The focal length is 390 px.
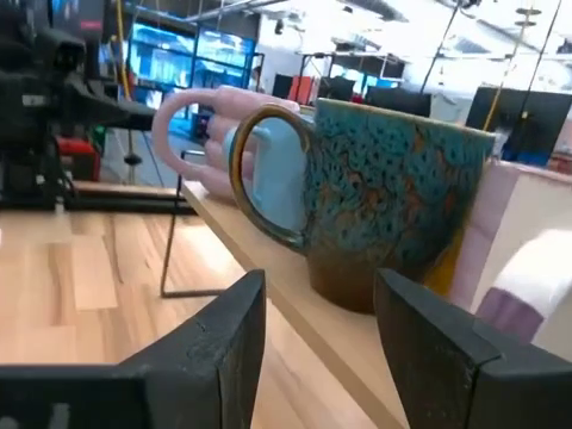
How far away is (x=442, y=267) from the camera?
22.5 cm

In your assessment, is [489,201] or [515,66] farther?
[515,66]

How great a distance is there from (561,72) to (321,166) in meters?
4.726

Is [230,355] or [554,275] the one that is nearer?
[230,355]

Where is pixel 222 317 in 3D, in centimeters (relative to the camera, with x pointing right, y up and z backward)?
(-1.2, -2.0, -7.5)

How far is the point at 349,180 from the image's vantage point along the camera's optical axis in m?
0.205

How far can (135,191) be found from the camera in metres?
0.807

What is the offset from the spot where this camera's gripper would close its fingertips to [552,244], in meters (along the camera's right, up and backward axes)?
(0.089, 0.008, -0.034)

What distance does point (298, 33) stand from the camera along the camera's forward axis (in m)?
4.454

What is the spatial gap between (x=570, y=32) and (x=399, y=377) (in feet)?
16.708

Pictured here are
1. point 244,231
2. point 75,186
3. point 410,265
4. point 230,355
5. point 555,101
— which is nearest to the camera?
point 230,355

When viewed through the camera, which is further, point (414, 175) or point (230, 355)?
point (414, 175)

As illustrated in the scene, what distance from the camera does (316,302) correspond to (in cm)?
22.8

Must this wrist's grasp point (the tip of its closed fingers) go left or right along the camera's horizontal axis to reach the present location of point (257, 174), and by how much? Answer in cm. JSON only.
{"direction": "left", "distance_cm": 3.3}

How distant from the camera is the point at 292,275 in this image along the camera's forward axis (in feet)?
0.836

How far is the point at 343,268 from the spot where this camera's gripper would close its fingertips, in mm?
112

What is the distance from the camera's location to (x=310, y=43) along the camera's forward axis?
14.666 feet

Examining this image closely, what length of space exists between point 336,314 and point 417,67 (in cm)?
466.1

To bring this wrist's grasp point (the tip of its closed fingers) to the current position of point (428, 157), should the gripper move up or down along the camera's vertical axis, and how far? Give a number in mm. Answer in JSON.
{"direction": "up", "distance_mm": 47}

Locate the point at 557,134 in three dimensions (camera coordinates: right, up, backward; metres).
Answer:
(1.974, 0.585, -2.783)

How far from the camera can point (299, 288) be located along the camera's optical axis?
0.788 ft

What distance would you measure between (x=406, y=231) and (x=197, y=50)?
183.16 inches

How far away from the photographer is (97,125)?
52.8 cm

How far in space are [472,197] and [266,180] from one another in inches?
5.81

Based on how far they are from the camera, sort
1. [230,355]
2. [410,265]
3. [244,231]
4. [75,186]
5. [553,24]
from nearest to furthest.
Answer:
1. [230,355]
2. [410,265]
3. [244,231]
4. [75,186]
5. [553,24]

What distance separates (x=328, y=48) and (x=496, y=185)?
4689 mm

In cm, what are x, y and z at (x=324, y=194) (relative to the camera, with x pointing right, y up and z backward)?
(2.2, 1.1, -21.7)
